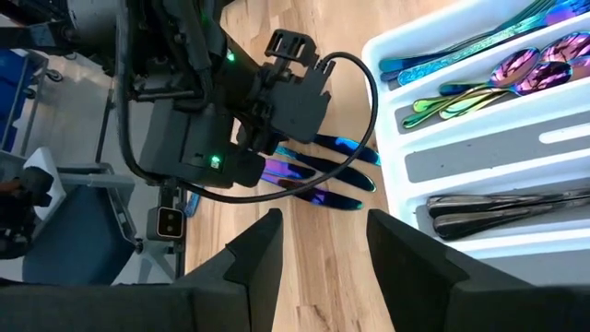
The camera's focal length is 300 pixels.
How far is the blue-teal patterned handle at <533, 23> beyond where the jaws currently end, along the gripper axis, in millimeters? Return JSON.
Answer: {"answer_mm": 222}
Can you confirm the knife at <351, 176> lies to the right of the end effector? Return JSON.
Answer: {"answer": true}
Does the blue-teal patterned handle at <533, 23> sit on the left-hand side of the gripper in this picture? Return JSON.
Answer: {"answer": false}
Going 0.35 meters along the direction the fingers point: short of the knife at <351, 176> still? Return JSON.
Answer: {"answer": false}
